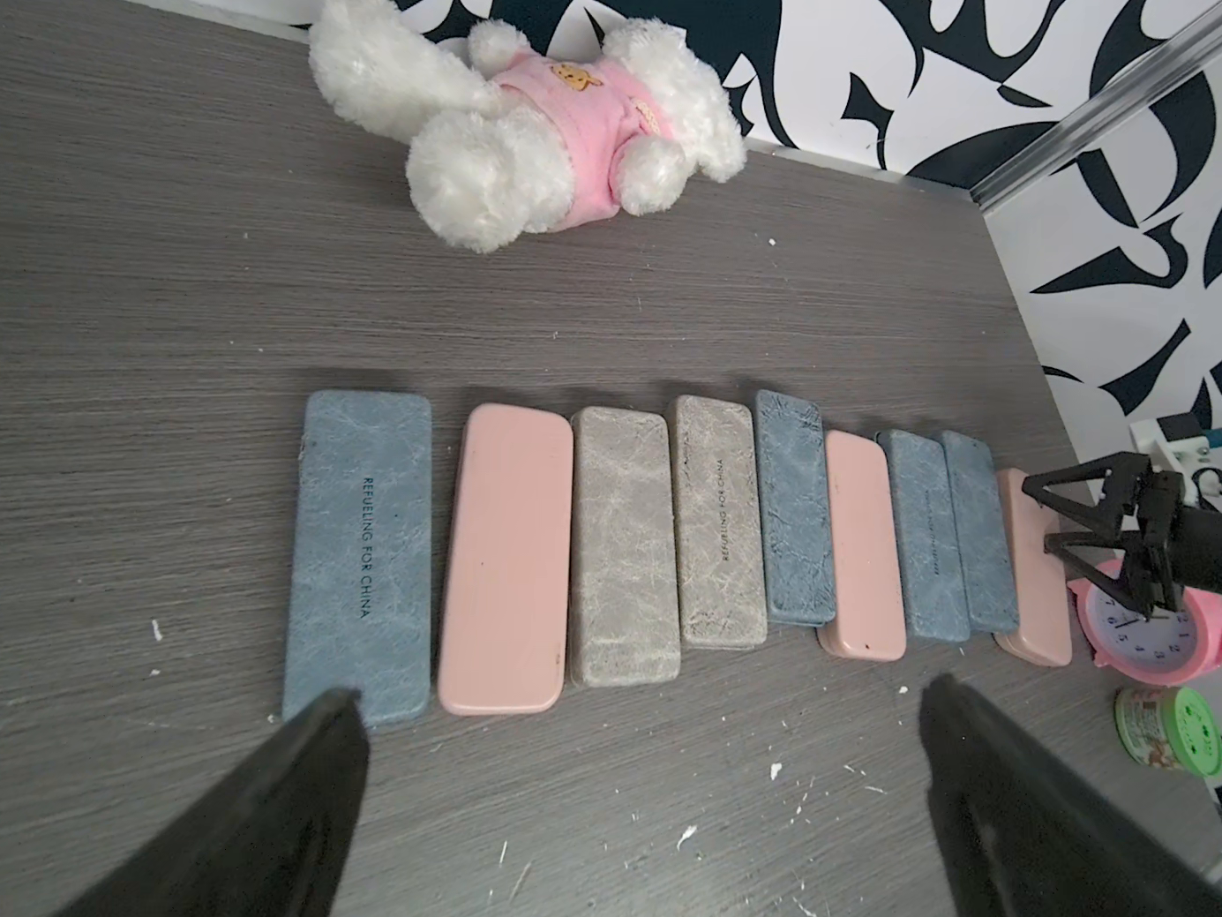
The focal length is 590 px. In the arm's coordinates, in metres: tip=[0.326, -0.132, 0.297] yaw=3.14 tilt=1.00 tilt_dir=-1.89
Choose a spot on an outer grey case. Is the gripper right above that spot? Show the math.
Outer grey case: pixel (358, 637)
Going straight down, the gripper lands at: (419, 711)
Offset right in the image ≈ -0.034 m
Offset up in the image ≈ 0.031 m
Image right, in the arm's axes = (cos(yaw), sin(yaw)) = (cos(3.14), sin(3.14)) = (-1.000, 0.002)
Image up, in the arm's axes = (-sin(yaw), cos(yaw)) = (-0.002, -1.000)
Move = offset right * image right + offset up * image up = -0.034 * (-1.000, 0.002) + 0.031 * (-0.002, -1.000) = (0.034, -0.031) m
Target = tip + move = (0.326, -0.132) + (0.034, -0.031) = (0.360, -0.163) m
Length of the move = sqrt(0.034^2 + (-0.031)^2) = 0.046 m
Lined up (within 0.02 m)? 0.046 >= 0.02, so no
